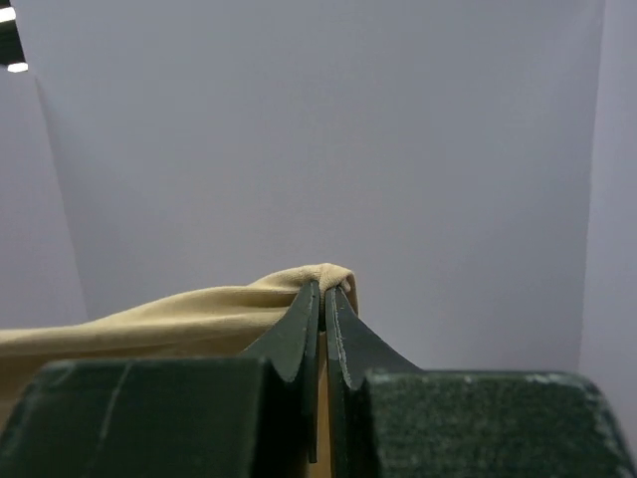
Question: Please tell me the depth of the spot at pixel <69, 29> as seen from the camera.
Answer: approx. 0.890 m

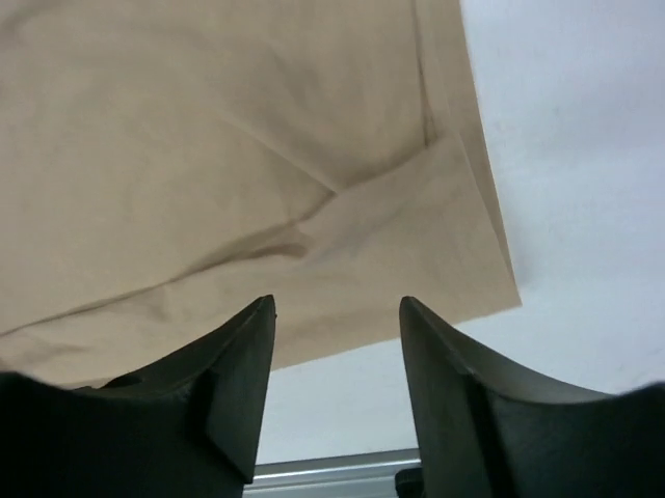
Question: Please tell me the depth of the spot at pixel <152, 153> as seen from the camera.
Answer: approx. 0.214 m

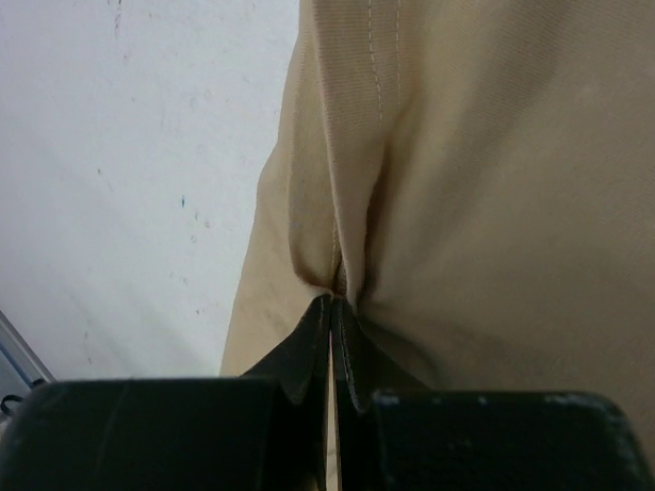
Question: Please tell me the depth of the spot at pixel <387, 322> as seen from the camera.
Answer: approx. 0.138 m

